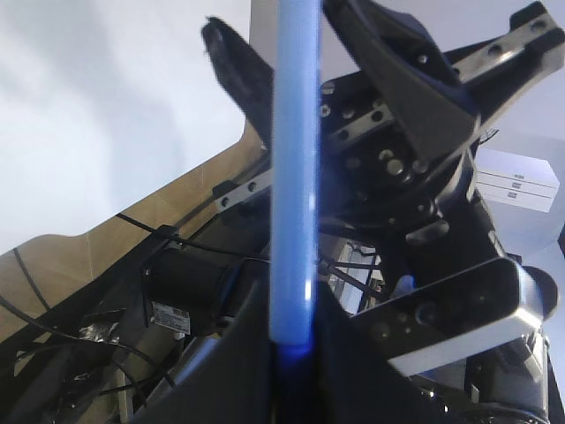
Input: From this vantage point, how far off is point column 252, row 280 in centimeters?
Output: 50 cm.
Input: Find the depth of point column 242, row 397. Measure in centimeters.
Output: 7 cm.
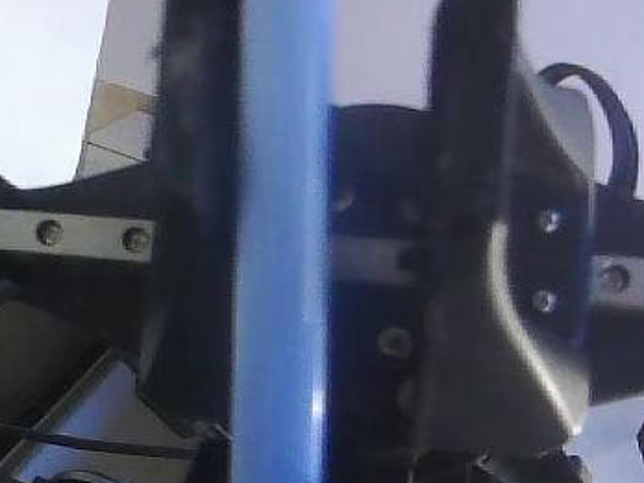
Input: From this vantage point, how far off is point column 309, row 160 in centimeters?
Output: 8 cm.
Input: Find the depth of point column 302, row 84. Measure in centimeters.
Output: 8 cm.
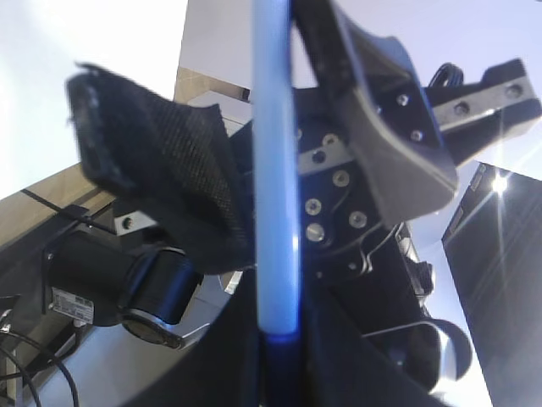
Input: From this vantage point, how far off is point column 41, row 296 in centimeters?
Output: 46 cm.
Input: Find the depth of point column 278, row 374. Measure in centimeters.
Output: 8 cm.
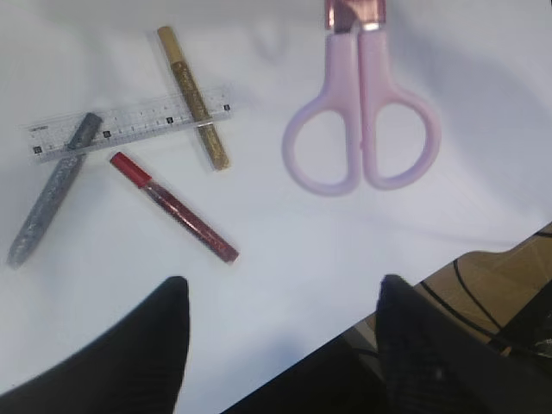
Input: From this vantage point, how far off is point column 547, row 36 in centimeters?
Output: 51 cm.
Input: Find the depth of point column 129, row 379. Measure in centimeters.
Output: 8 cm.
